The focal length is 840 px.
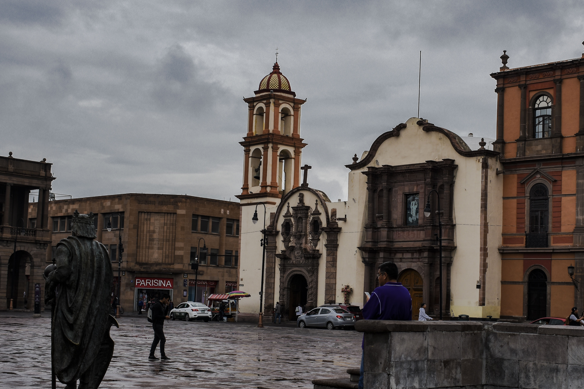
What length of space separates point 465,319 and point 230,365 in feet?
75.3

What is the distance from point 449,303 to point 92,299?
116 ft

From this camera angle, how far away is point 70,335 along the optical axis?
27.4ft

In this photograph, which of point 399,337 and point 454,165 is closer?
point 399,337

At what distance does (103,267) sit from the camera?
870 cm

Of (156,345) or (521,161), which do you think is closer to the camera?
(156,345)

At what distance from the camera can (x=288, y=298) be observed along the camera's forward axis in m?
51.2

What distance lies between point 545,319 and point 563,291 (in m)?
7.67

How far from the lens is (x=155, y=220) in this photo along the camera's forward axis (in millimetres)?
70246

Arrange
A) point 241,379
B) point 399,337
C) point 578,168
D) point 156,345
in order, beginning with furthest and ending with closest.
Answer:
point 578,168 → point 156,345 → point 241,379 → point 399,337

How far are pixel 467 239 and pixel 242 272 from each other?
1765 cm

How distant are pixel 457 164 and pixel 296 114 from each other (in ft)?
53.9

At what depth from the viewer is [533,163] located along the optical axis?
4027cm

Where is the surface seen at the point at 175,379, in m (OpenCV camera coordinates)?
(-2.12, 3.36, 15.36)

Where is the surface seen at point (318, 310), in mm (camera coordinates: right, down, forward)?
(1401, 6130, 44443)

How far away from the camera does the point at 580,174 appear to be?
38.4m

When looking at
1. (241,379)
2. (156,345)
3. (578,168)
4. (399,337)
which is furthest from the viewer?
(578,168)

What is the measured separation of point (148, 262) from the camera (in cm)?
6958

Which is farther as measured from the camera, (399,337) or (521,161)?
(521,161)

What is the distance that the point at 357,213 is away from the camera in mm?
47399

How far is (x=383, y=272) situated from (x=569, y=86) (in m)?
32.6

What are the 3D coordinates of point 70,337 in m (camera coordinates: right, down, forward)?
(-2.17, 1.40, 8.34)

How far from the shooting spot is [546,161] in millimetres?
39720
